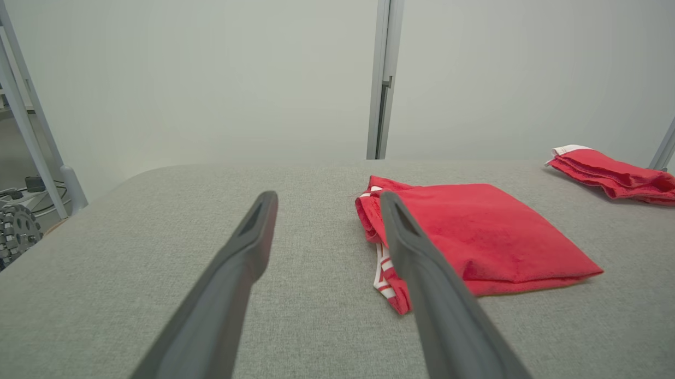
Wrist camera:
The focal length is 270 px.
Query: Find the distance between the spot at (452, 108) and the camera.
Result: 33.2 in, roughly.
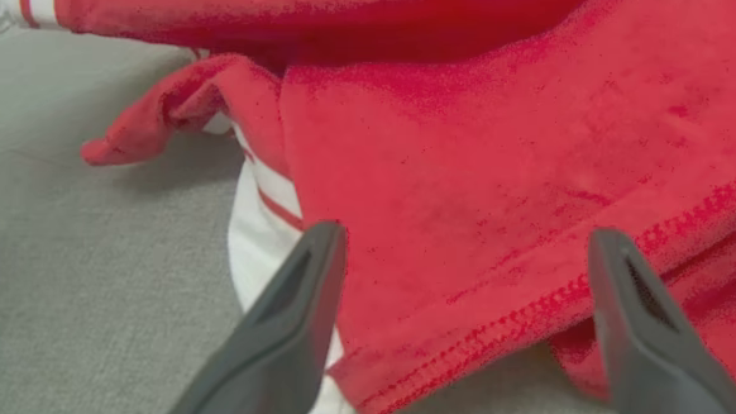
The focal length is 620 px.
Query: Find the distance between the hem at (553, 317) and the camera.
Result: 5.2 in, roughly.
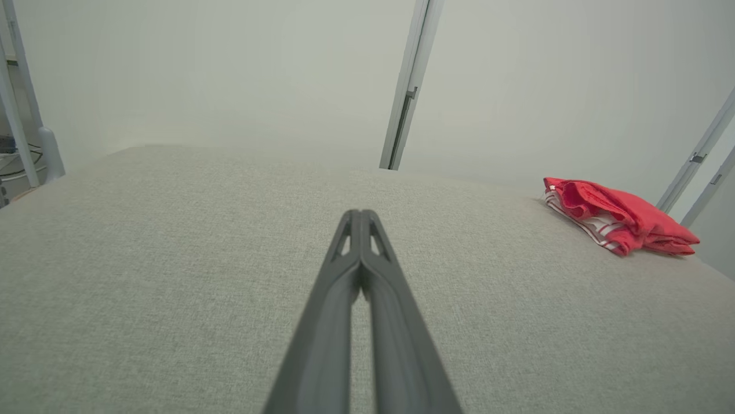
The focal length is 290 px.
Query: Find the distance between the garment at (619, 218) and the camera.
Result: 16.5 in, roughly.
